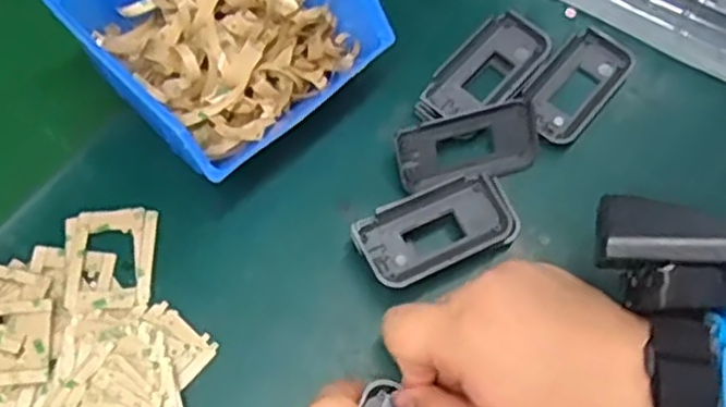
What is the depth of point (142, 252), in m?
0.38
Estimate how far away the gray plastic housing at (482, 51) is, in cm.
42.0
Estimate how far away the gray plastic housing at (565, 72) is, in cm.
42.4
